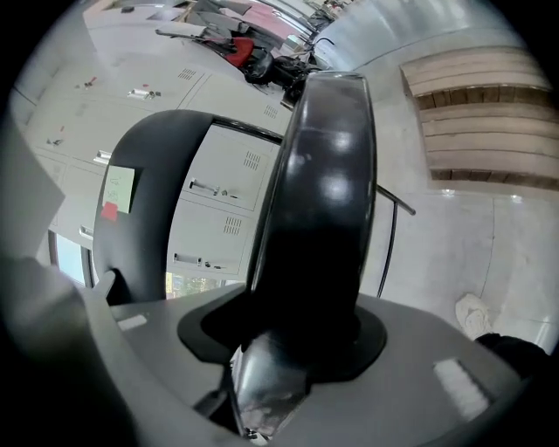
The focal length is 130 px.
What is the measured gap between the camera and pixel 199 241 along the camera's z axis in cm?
45.4

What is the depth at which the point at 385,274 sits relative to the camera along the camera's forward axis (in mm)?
831

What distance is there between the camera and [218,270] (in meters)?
0.501

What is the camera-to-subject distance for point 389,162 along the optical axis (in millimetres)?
631

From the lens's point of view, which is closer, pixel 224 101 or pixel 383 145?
pixel 224 101

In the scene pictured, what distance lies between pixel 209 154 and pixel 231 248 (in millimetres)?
390

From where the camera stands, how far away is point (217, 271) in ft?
1.641

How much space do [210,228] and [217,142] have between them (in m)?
0.341

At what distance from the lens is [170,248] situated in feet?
1.303

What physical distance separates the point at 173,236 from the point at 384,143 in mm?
1191

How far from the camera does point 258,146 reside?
54.0 cm

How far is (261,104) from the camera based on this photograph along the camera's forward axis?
519 mm

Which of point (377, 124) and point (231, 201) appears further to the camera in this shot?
point (377, 124)

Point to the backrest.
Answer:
[149,193]

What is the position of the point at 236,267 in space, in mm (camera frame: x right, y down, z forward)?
(-206, 212, 542)

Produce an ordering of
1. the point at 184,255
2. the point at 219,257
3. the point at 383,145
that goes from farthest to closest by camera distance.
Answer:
the point at 383,145
the point at 219,257
the point at 184,255

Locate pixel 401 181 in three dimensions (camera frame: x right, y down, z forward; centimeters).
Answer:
(69.7, -22.5, 61.0)

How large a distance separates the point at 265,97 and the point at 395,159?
0.803 m
